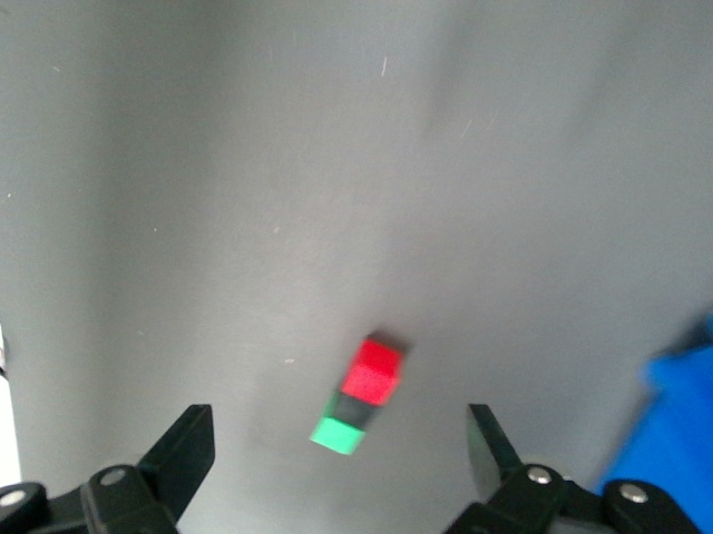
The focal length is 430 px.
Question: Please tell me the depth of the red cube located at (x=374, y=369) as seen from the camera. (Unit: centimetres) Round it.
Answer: About 36 centimeters from the camera.

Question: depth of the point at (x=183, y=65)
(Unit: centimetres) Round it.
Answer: Somewhere near 31 centimeters.

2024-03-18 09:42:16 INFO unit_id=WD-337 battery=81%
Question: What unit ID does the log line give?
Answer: WD-337

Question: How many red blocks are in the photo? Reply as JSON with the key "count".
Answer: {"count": 1}

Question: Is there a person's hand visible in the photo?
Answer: No, there is no hand in view.

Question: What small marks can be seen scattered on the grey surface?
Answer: Small pale specks and scratches

